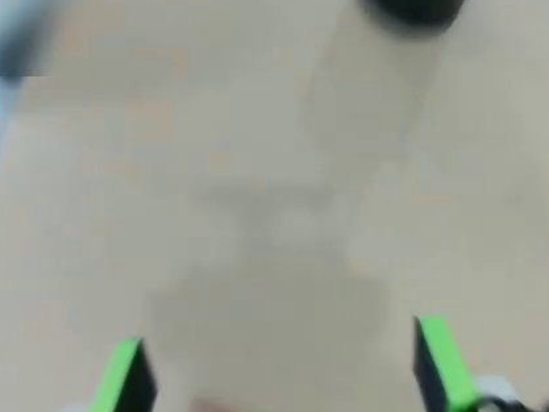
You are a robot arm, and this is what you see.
- What's the camera's distance to pixel (458,44)?
[A] 330 millimeters
[B] 155 millimeters
- A
- In this picture, how far from the camera is pixel (23,392)?
[A] 1640 millimeters
[B] 156 millimeters
[C] 748 millimeters
[D] 341 millimeters
- D
- How far does pixel (290,366) lie from the point of view of this shot?
[A] 152 millimeters
[B] 693 millimeters
[C] 325 millimeters
- C
- Judging from the image, how far is pixel (23,392) from pixel (290,366)?
[A] 440 millimeters
[B] 227 millimeters
[C] 851 millimeters
- B
- What's the distance from my viewpoint to pixel (173,216)?
[A] 187 millimeters
[B] 338 millimeters
- B
- From where this photo was taken, how far away is pixel (55,161)?
[A] 348 millimeters
[B] 1132 millimeters
[C] 628 millimeters
- A
- Tell me if pixel (217,385) is beyond 600 millimeters from the camera.
[A] Yes
[B] No
- B
- I'd like the distance from the camera to pixel (336,167).
[A] 331 millimeters
[B] 216 millimeters
[C] 141 millimeters
- A
